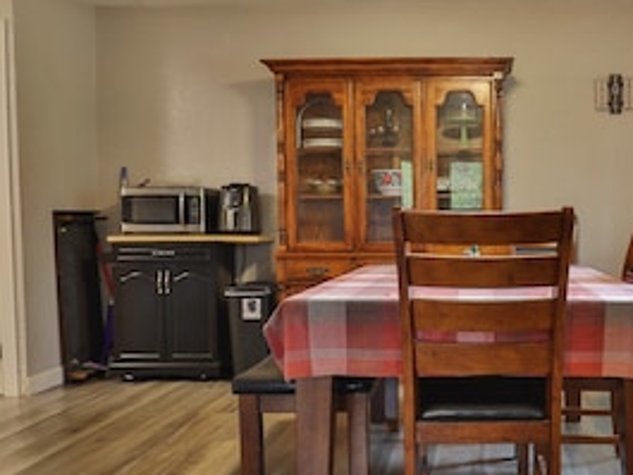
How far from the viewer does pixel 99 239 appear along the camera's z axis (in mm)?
4824

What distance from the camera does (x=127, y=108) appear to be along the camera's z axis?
4950 mm

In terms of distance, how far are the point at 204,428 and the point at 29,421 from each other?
88 cm

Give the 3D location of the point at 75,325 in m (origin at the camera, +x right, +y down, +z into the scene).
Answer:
(-1.36, 0.53, 4.53)

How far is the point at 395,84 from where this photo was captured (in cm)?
415

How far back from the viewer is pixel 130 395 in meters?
4.06

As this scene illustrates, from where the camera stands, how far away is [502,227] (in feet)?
5.08

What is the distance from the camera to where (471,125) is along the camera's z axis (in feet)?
13.5

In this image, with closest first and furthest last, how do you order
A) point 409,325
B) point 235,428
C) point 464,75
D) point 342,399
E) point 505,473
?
point 409,325 → point 342,399 → point 505,473 → point 235,428 → point 464,75

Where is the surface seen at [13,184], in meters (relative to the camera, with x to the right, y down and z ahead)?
(-1.56, -0.27, 4.22)

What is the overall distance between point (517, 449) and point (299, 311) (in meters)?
1.14

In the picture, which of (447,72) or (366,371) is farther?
(447,72)

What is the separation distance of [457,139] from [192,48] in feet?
6.14

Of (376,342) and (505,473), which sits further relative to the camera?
(505,473)

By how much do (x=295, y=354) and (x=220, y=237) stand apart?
2.59 m

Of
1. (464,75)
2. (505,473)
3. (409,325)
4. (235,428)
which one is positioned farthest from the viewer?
(464,75)

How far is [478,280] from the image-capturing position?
5.27 feet

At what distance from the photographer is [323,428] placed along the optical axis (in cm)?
187

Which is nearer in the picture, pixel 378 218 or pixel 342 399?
pixel 342 399

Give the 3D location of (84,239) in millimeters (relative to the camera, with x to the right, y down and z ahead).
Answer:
(-1335, 23, 4655)

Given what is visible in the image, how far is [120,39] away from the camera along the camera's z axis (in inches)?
195

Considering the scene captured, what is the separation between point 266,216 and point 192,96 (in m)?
0.92

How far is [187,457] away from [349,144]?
2.08m
